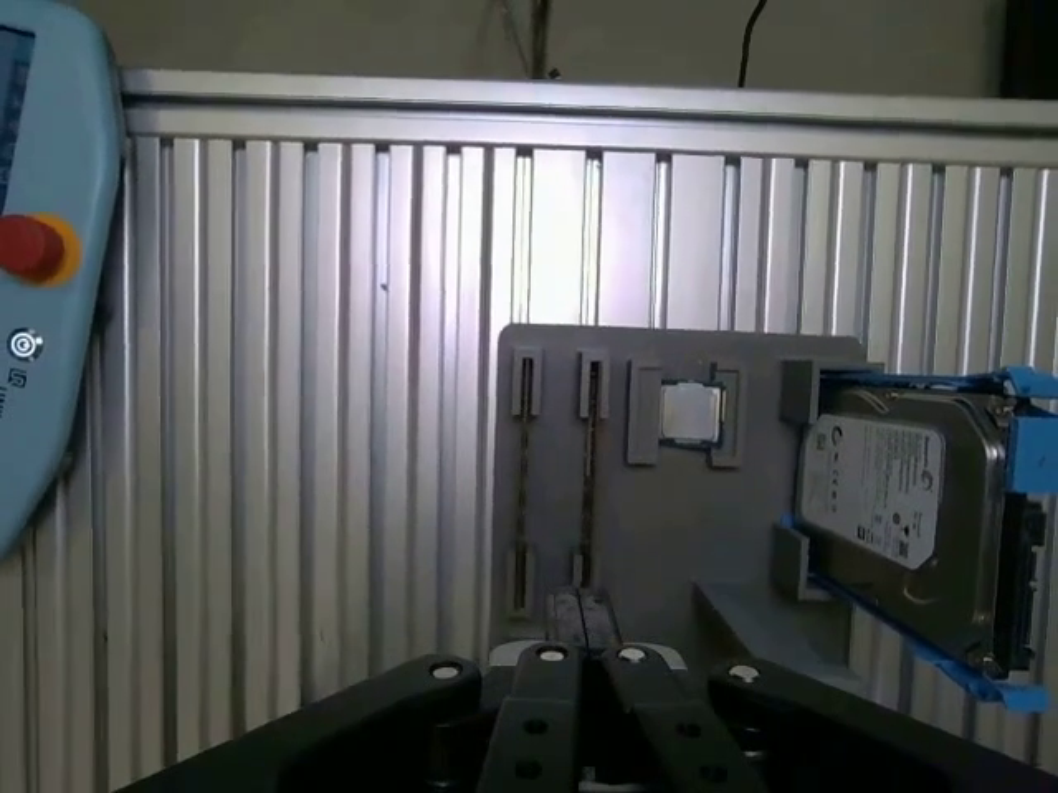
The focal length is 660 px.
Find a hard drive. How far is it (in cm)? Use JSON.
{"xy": [916, 524], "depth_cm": 26.4}
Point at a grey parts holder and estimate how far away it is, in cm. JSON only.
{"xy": [622, 508], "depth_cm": 36.9}
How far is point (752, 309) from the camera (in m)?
0.372
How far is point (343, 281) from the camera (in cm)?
36.8
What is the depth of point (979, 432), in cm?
23.1
